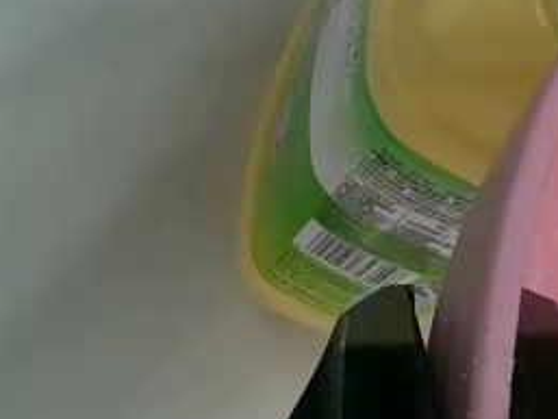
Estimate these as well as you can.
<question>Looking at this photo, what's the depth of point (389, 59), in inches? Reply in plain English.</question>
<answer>Somewhere near 5.9 inches.</answer>
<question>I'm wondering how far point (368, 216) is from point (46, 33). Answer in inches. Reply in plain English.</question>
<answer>Around 5.7 inches, point to point.</answer>
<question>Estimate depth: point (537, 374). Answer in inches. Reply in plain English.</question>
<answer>2.7 inches.</answer>
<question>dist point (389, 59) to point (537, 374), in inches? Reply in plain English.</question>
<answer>Just about 3.6 inches.</answer>
